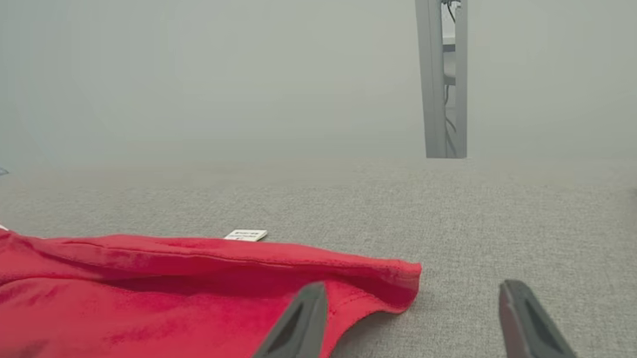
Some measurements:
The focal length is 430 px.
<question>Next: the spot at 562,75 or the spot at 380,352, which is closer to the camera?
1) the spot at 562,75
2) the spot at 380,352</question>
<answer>2</answer>
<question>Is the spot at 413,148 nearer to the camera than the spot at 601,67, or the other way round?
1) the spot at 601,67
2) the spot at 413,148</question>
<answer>1</answer>
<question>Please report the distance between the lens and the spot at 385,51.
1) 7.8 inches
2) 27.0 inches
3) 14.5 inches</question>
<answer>2</answer>
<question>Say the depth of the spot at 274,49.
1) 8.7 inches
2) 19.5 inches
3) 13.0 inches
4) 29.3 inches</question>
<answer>4</answer>
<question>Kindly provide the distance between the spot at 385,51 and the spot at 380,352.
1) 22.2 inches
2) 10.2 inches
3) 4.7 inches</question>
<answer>1</answer>
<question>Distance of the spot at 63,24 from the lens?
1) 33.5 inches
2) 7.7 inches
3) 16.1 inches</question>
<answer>1</answer>
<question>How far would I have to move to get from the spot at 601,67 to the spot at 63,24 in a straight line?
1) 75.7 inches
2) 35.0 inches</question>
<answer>2</answer>
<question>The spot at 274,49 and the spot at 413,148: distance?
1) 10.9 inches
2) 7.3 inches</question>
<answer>1</answer>
